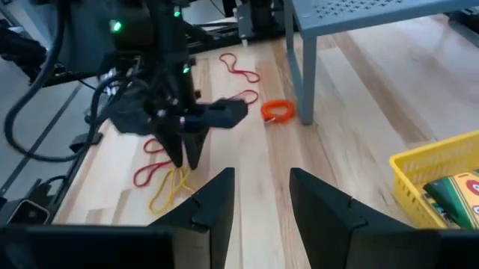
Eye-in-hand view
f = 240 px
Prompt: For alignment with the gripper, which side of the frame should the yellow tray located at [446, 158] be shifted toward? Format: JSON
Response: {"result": "left"}

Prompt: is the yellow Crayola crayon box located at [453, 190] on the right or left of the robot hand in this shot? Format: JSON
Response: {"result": "right"}

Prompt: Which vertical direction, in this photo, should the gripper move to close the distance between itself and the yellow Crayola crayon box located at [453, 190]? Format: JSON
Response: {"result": "down"}

